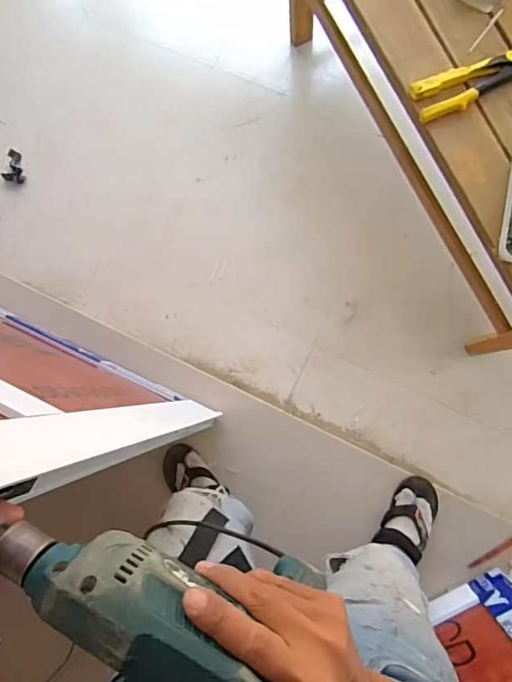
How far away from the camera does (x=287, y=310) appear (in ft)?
4.354

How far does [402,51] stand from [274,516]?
3.561 ft

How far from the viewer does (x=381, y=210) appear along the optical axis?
1344 mm

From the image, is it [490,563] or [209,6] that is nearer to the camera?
[490,563]

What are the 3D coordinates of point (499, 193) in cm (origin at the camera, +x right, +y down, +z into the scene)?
(43.1, -26.0, 87.5)

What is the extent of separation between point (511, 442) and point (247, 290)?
2.548 feet

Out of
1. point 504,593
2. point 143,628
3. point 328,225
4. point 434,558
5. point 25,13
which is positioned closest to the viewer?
point 143,628

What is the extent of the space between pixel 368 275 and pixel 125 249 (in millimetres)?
692

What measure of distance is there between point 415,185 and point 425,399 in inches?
21.25

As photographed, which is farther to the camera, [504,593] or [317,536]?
[317,536]

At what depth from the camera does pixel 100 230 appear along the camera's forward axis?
1435 millimetres

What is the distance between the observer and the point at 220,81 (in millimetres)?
1434

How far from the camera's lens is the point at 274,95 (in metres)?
1.403

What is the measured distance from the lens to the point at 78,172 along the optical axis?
1.462m

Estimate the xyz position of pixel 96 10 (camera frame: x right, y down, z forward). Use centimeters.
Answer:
(-48.9, -101.1, 151.5)

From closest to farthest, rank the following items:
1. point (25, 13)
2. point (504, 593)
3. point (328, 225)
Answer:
point (504, 593)
point (328, 225)
point (25, 13)

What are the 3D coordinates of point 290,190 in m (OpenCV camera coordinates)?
(0.097, -0.421, 1.382)

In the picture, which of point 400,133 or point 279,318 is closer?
point 400,133

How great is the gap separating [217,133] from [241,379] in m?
0.711

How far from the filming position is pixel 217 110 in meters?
1.425

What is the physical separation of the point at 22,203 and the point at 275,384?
3.048 ft

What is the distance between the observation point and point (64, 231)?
4.730 feet

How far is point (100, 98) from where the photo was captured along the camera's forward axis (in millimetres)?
1473
